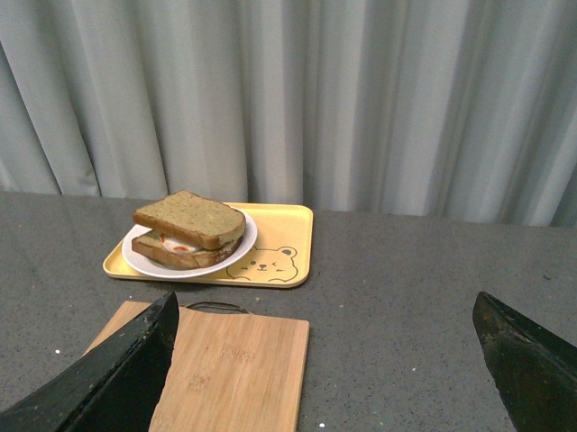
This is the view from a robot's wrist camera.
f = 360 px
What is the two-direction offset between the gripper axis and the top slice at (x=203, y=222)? Aligning the claw with the top slice at (x=203, y=222) in the gripper's own frame takes 5.3 inches to the left and 7.6 inches down.
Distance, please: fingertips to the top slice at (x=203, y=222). Distance from the claw tips to the top slice at (x=203, y=222) is estimated at 17.4 inches.
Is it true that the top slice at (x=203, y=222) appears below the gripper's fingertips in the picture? No.
